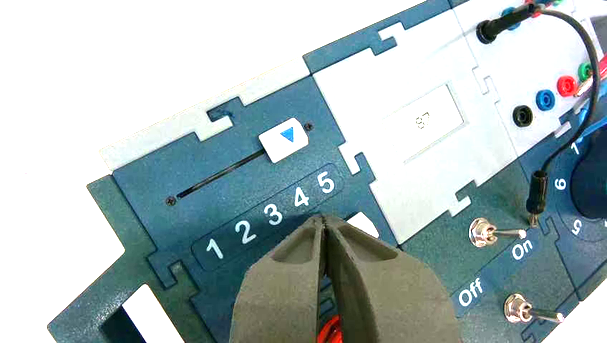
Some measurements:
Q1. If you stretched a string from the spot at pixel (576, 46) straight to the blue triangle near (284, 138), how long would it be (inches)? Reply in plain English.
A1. 8.7 inches or so.

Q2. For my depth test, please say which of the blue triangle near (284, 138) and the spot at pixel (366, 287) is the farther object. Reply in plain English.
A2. I'd go with the blue triangle near (284, 138).

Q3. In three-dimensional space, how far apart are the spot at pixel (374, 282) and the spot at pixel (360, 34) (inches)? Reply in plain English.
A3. Around 5.2 inches.

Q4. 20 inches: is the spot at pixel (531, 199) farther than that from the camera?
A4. No

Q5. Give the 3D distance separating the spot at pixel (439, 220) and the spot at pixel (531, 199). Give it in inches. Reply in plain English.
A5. It's about 2.2 inches.

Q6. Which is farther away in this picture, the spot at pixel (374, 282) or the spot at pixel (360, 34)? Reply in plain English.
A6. Probably the spot at pixel (360, 34).

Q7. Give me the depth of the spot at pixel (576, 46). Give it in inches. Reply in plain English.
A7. Roughly 8.3 inches.

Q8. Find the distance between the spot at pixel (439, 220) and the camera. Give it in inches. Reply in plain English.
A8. Roughly 6.8 inches from the viewpoint.

